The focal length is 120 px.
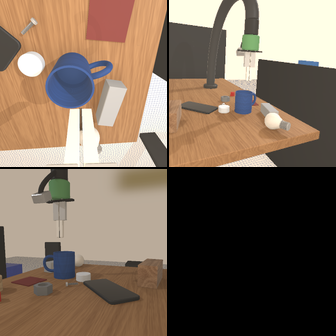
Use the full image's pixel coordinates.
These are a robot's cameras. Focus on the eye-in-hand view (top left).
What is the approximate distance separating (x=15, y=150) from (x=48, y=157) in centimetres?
41.1

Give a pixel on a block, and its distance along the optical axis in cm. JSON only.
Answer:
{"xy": [110, 101], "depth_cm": 23.4}

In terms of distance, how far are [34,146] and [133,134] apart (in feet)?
0.95

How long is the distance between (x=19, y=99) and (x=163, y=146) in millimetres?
1457

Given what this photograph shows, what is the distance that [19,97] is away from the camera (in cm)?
26.5

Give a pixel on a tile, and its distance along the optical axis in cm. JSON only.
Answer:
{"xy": [109, 20], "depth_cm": 19.9}

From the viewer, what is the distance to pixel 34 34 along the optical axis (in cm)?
20.7

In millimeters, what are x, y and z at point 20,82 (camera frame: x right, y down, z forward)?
(-137, -3, 247)

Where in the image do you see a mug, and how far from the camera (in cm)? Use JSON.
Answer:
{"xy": [74, 80], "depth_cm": 24.6}

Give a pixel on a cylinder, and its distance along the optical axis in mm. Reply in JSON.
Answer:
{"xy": [31, 64], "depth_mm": 209}

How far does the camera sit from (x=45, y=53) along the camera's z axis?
223 mm

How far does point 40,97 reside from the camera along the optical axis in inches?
10.48

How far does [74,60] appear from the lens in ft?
0.56

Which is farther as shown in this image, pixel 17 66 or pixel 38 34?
pixel 17 66

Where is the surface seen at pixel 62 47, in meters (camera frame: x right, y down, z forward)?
(-0.040, -0.069, 0.218)

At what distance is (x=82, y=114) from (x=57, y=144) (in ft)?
0.93

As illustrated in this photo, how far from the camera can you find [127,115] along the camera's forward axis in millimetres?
302

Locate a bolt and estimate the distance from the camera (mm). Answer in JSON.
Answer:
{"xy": [29, 25], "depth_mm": 193}

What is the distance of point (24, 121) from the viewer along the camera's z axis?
0.978 feet

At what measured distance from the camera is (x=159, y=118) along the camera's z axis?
124.9 centimetres

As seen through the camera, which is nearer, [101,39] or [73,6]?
[73,6]
